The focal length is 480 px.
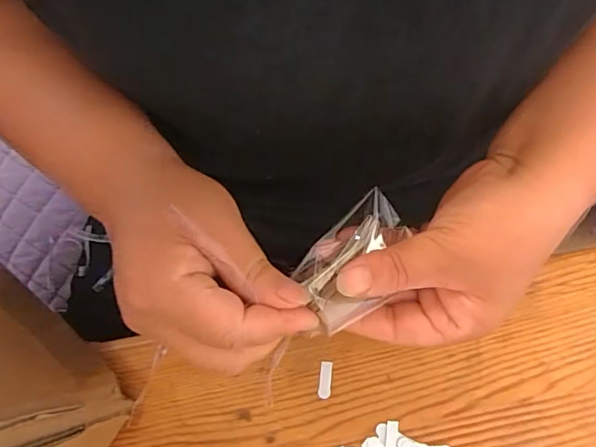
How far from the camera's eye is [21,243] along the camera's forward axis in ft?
1.68

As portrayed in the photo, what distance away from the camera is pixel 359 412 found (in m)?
0.30

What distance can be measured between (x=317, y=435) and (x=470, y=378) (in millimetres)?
103

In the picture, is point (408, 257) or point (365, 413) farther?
point (365, 413)

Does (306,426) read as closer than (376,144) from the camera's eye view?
No

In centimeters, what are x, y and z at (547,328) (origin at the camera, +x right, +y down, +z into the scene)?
(16.1, 6.8, 30.1)

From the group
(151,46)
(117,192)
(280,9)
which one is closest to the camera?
(280,9)

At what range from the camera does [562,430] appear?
0.29 meters

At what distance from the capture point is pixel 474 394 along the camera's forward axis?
0.30 m

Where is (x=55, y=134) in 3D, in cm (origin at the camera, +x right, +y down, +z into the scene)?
(-12.8, -4.7, 27.0)

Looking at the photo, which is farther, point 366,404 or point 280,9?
point 366,404

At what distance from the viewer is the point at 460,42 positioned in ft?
0.69

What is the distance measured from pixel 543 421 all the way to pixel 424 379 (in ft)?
0.25

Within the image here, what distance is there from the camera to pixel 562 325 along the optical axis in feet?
0.98

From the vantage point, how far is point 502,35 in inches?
8.26

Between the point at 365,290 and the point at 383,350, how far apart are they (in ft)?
0.34

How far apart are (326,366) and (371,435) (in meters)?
0.05

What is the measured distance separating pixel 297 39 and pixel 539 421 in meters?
0.26

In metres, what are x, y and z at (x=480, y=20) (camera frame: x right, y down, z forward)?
(0.078, -0.087, 0.202)

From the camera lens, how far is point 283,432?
0.31 meters

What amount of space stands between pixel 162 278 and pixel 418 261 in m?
0.11

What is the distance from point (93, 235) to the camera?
1.392 ft

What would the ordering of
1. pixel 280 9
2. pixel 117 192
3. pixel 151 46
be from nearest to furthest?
pixel 280 9
pixel 117 192
pixel 151 46
